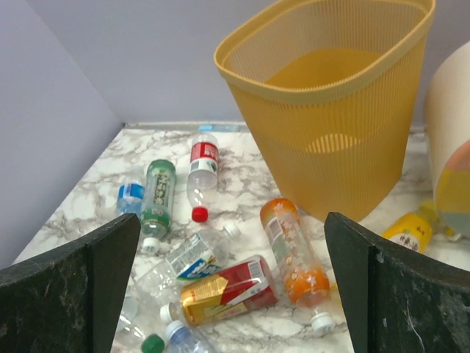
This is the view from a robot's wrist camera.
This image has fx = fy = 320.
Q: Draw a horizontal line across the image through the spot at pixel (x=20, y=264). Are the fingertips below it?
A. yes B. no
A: B. no
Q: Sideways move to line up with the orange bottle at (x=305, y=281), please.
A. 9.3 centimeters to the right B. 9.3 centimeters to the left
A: A. 9.3 centimeters to the right
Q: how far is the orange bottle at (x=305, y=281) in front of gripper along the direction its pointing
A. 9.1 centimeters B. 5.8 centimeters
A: A. 9.1 centimeters
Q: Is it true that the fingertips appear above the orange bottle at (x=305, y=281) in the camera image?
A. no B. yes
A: B. yes
